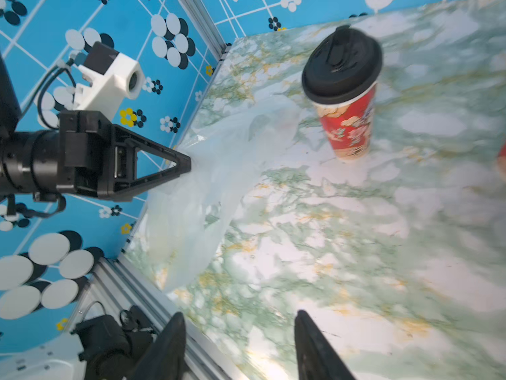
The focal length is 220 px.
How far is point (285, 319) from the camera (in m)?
0.349
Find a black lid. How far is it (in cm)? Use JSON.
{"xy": [342, 67], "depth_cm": 25.5}
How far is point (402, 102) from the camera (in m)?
0.385
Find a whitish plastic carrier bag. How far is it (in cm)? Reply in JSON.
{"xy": [271, 120], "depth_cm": 51.0}
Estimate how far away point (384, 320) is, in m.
0.294
